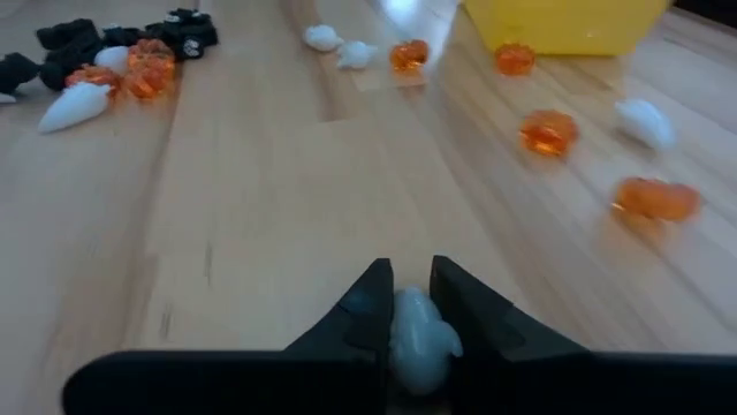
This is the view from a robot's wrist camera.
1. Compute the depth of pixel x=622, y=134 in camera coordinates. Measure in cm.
15.1
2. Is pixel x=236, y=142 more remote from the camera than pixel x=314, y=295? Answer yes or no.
Yes.
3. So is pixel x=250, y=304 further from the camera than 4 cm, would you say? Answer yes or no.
Yes.
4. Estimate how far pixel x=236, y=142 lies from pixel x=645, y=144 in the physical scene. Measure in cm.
16.0
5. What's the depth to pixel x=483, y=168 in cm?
13.5
